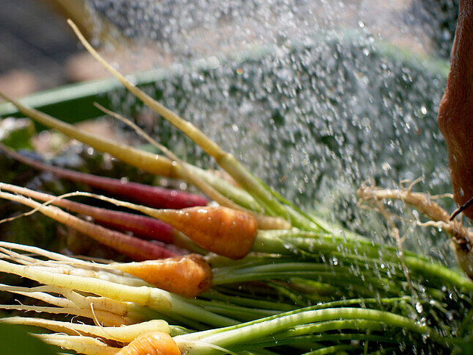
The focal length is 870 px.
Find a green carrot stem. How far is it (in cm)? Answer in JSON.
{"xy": [289, 326], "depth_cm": 40.1}
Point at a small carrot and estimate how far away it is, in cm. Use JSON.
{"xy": [214, 228], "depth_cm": 42.9}
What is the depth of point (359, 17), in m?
0.547
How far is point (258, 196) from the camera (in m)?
0.470
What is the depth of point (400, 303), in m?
0.431
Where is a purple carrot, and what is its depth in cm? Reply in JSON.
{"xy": [118, 187], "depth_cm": 48.4}
